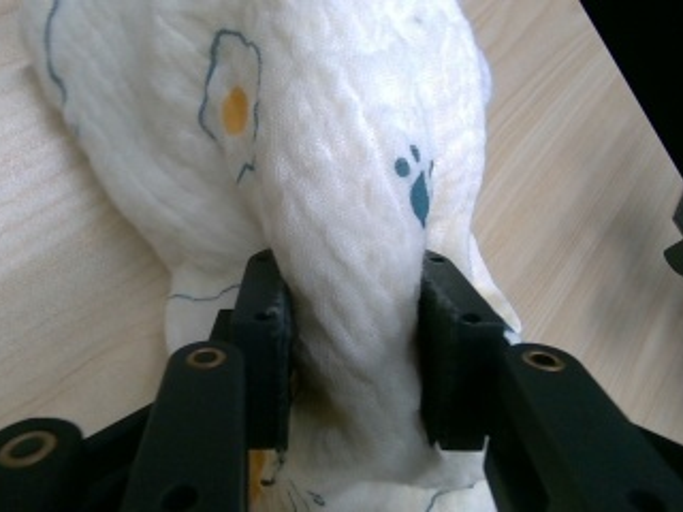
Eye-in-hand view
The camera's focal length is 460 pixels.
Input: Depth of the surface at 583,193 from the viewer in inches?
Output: That's 11.1in.
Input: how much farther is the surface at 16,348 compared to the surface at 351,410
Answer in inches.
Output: Looks like 1.0in.
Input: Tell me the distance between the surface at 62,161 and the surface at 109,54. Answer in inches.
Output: Close to 1.8in.
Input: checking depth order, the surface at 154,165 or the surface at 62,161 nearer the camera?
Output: The surface at 154,165 is the nearer one.
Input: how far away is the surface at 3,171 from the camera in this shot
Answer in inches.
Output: 4.7in from the camera.
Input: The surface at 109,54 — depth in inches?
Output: Around 3.9in.
